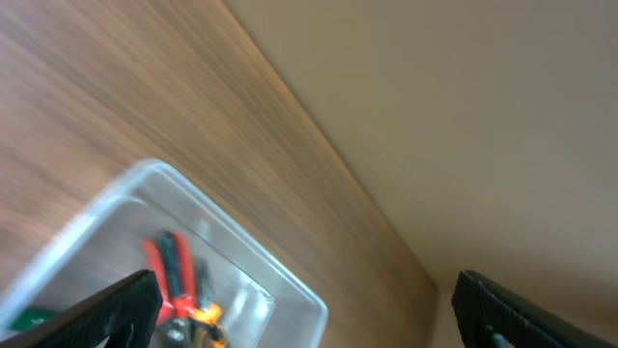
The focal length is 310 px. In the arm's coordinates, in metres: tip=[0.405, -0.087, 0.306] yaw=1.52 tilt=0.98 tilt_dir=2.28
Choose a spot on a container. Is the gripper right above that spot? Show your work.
Container: at (151, 203)
Going straight down, the gripper lands at: (74, 238)
Offset right in the picture ≈ 0.069 m
Offset up in the picture ≈ 0.039 m
Picture right, in the arm's axes = (cos(yaw), sin(yaw)) = (cos(1.52), sin(1.52)) = (0.051, 0.999)
Picture up, in the arm's axes = (-sin(yaw), cos(yaw)) = (-0.999, 0.051)
Move = offset right * picture right + offset up * picture up = 0.069 * (0.051, 0.999) + 0.039 * (-0.999, 0.051) = (-0.035, 0.071) m
New position = tip + move = (0.405, -0.087) + (-0.035, 0.071) = (0.370, -0.016) m
Distance to move = sqrt((-0.035)^2 + 0.071^2) = 0.079 m
Lined up (within 0.02 m)? 0.079 >= 0.02, so no
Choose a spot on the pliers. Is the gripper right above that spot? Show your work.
Pliers: at (189, 312)
Going straight down, the gripper lands at: (74, 238)
Offset right in the picture ≈ 0.118 m
Offset up in the picture ≈ -0.088 m
Picture right, in the arm's axes = (cos(yaw), sin(yaw)) = (cos(1.52), sin(1.52)) = (0.051, 0.999)
Picture up, in the arm's axes = (-sin(yaw), cos(yaw)) = (-0.999, 0.051)
Move = offset right * picture right + offset up * picture up = 0.118 * (0.051, 0.999) + (-0.088) * (-0.999, 0.051) = (0.094, 0.113) m
New position = tip + move = (0.405, -0.087) + (0.094, 0.113) = (0.499, 0.026) m
Distance to move = sqrt(0.094^2 + 0.113^2) = 0.147 m
Lined up (within 0.02 m)? 0.147 >= 0.02, so no
